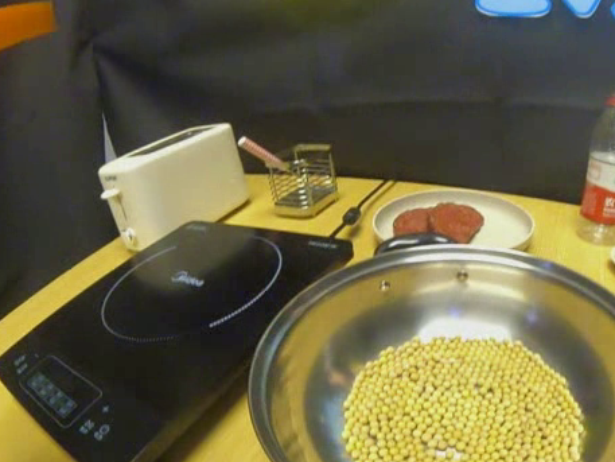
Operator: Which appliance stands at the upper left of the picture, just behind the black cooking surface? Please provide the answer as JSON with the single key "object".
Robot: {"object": "toaster"}
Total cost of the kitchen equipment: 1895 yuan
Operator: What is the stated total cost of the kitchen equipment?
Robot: 1895 yuan
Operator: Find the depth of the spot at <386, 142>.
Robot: Approx. 0.729 meters.
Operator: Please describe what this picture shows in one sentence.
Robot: The picture shows a wide pan holding many small, round, yellowish beans beside a black induction cooktop on a light wooden table, with a plate of reddish-brown patties and other kitchen items behind them.
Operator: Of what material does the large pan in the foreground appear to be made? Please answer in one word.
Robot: Metal
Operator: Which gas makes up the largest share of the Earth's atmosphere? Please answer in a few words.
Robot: Nitrogen gas
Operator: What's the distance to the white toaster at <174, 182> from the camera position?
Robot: Approx. 0.594 meters.
